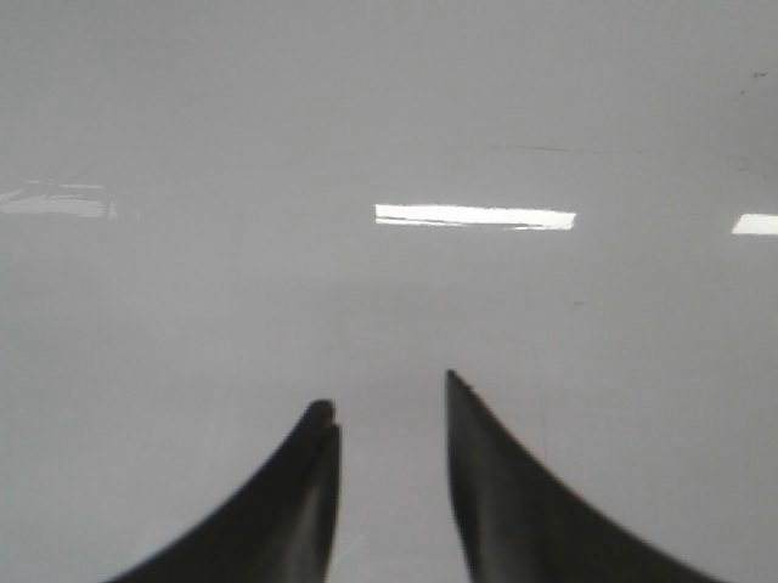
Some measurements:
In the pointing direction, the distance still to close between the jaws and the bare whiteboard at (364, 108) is 0.309 m.
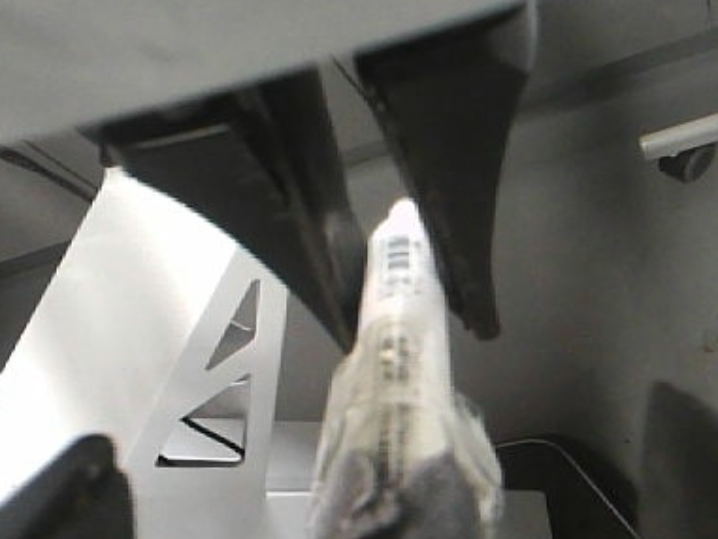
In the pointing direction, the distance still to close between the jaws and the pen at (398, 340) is 0.034 m.
